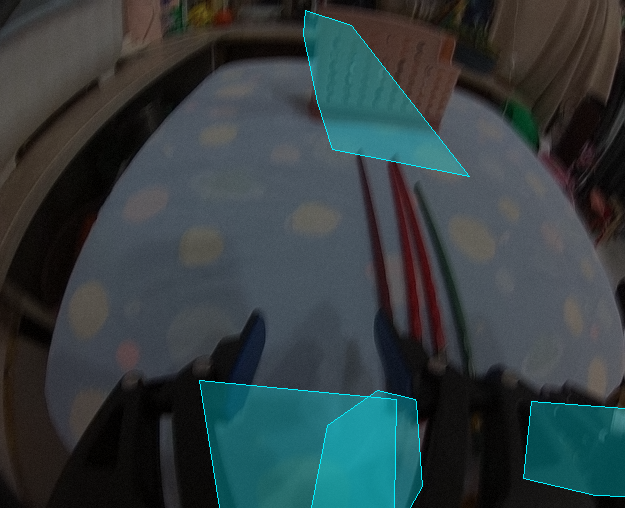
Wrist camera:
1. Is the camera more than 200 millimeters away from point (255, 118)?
Yes
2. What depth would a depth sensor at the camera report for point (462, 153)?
It's about 282 millimeters away.
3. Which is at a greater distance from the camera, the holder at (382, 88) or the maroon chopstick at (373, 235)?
The holder, by depth.
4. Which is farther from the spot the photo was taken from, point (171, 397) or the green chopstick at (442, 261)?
It's the green chopstick at (442, 261).
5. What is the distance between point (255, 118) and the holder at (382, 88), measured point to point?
159 millimeters or so.
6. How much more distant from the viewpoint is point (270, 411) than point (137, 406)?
About 71 millimeters further away.
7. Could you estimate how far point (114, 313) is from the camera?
Depth: 143 millimeters.
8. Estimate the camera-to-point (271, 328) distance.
It's roughly 153 millimeters from the lens.
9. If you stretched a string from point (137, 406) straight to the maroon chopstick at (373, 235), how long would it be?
About 184 millimeters apart.
